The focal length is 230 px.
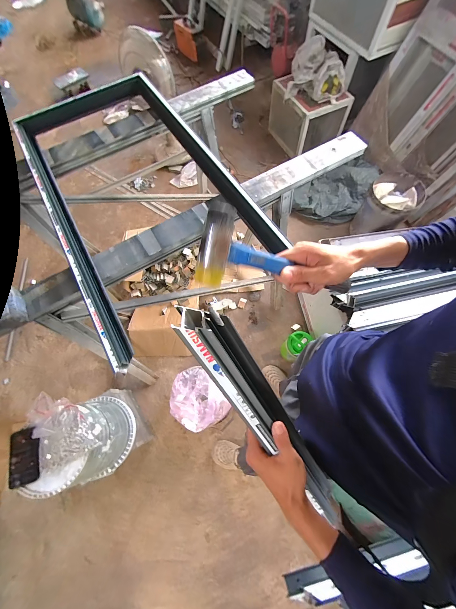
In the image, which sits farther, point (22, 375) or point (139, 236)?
point (22, 375)

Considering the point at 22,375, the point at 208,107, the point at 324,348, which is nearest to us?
the point at 324,348

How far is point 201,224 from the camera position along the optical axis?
0.79 metres

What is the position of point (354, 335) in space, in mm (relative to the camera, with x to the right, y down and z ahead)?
(268, 64, 487)

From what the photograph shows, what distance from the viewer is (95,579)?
105.1 centimetres

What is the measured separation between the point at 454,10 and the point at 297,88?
73.1 cm

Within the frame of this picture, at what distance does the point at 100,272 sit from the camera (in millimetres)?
733

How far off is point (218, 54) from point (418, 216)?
6.709 feet

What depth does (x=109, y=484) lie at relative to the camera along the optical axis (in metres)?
1.22

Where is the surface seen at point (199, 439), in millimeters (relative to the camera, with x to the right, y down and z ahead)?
(-154, 731, 1254)

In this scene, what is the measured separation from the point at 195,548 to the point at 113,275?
134.2 centimetres

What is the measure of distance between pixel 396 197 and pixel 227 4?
1.99 metres

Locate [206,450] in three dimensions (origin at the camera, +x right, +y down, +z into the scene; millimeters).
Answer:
(-114, 785, 1240)

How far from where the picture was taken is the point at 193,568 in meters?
1.09

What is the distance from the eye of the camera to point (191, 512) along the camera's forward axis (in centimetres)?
116.5

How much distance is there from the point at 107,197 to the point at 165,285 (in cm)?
57.8

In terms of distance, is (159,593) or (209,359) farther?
(159,593)

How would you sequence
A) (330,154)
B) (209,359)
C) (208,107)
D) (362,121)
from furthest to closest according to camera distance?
(362,121)
(208,107)
(330,154)
(209,359)

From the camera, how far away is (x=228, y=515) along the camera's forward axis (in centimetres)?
114.6

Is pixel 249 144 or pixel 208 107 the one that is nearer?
pixel 208 107

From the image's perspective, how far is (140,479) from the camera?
121.0 cm

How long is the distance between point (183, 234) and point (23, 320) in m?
0.53

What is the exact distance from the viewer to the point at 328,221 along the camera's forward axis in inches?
64.51
